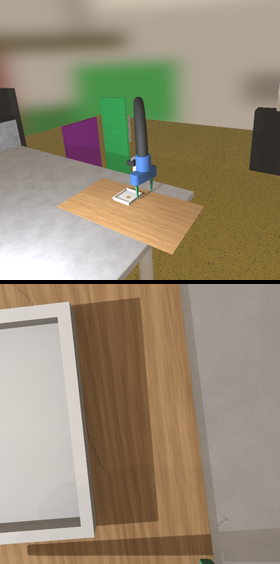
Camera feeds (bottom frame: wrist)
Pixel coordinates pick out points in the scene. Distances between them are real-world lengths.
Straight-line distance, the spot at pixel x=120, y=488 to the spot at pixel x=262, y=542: 65 mm.
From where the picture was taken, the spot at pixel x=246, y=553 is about 138 mm away.
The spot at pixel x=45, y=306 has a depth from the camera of 106 mm.
